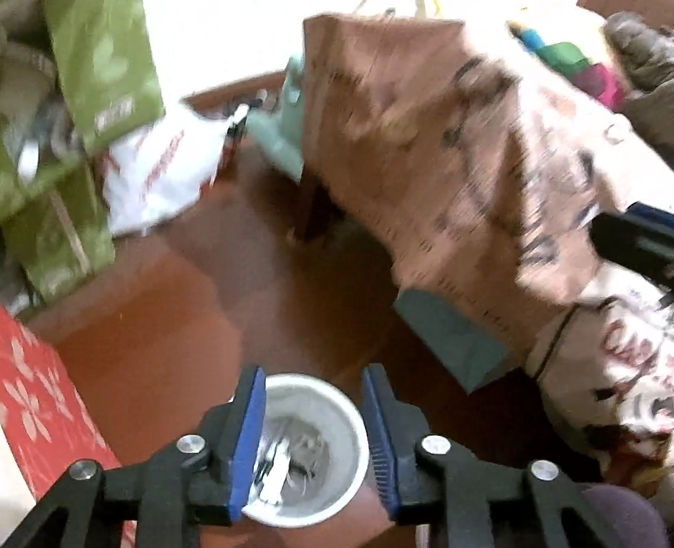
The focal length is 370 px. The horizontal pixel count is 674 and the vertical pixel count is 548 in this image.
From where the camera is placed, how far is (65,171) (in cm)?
38.2

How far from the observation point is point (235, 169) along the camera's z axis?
87.5cm

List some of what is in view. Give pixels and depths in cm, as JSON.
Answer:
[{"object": "white plastic bag", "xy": [165, 168], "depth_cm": 67.2}, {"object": "teal box", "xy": [457, 341], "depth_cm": 63.6}, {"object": "red flowered box", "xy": [16, 377], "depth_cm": 28.8}, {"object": "small white trash bin", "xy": [314, 448], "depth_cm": 53.4}, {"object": "printed brown cloth", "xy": [523, 168], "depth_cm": 30.5}]

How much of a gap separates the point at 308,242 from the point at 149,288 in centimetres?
35.0

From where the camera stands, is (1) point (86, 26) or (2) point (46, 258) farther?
(2) point (46, 258)

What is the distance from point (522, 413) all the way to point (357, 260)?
0.49 m

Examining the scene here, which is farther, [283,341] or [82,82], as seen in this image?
[283,341]

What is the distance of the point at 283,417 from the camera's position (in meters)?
0.56

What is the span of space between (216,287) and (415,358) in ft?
1.35

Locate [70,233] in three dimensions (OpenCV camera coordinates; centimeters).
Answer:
(-47.8, -7.7, 52.7)

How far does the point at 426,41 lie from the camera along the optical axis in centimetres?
35.1

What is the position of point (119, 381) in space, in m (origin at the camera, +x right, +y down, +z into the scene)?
(-0.385, 0.190, 0.547)

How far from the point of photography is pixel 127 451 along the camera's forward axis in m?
0.49

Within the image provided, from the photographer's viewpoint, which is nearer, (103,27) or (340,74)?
(103,27)

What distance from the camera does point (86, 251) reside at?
0.59m

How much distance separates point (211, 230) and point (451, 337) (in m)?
0.54

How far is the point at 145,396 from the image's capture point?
0.55 m

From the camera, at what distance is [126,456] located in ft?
1.58
